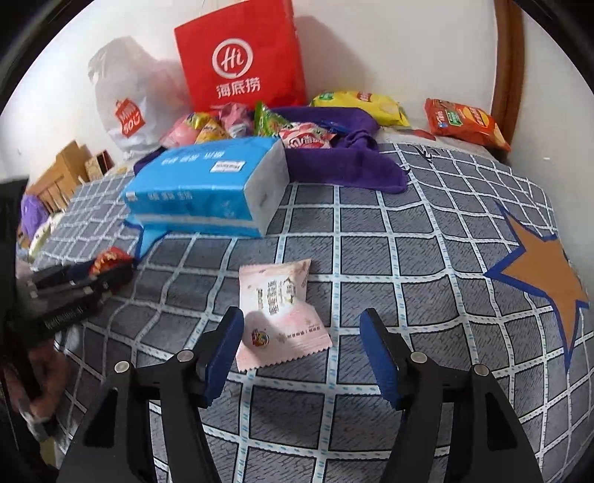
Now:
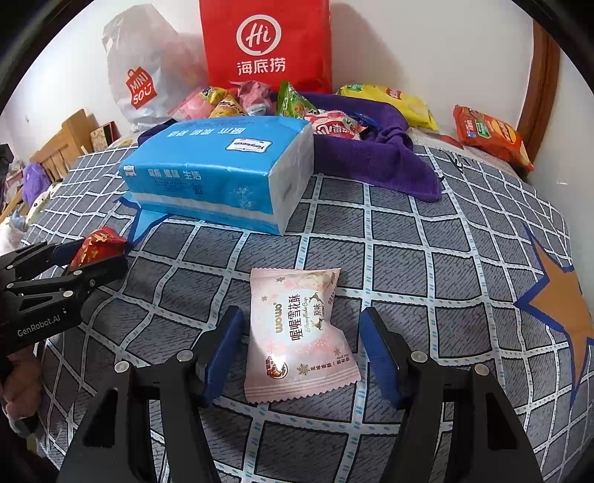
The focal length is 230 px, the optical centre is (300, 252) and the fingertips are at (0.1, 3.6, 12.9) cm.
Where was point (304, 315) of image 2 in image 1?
[279, 294]
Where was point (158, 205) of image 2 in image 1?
[158, 223]
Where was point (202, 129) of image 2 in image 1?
[189, 156]
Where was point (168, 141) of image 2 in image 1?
[162, 168]
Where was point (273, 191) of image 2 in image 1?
[250, 201]
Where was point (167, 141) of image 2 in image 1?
[161, 168]
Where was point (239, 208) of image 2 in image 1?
[225, 218]
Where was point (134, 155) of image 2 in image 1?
[132, 182]
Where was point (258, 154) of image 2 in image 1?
[235, 173]
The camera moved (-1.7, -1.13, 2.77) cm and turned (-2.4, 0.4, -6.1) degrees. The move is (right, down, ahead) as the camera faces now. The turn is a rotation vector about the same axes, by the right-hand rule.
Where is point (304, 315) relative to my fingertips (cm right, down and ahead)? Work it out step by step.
In image 1: (279, 294)
Lens distortion: small
Without the rotation = (279, 294) rotated by (2.4, -0.4, 6.1) degrees = (274, 282)
Shift in y = 282 - 315 = -33 px
Pixels from centre = 282 - 252 = 30 px
Depth = (focal length * move down - pixels from centre * move ahead) / shift = (230 * (-1.13) - 30 * 2.77) / (-33) = (-259.9 - 83.1) / (-33) = -343 / (-33) = 10.4 cm
Right of the camera = (x - centre x) * depth / focal length = (304 - 300) * 10.4 / 230 = 0.2 cm
Down from the camera = (y - centre y) * depth / focal length = (315 - 252) * 10.4 / 230 = 2.8 cm
Offset = (right, down, depth) - fingertips = (0.2, 2.8, 10.4) - (0.1, 3.6, 12.9) = (0.1, -0.8, -2.5) cm
Is that point where the fingertips would close? maybe
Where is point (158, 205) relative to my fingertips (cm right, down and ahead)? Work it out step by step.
In image 1: (158, 223)
Lens distortion: too large to triangulate
Depth by eye ~ 17.1 cm
Right of the camera ~ -12.6 cm
Down from the camera ~ -4.2 cm
Offset = (right, down, depth) - fingertips = (-12.6, -4.2, 17.1) - (0.1, 3.6, 12.9) = (-12.7, -7.8, 4.2) cm
Is that point where the fingertips would close? no
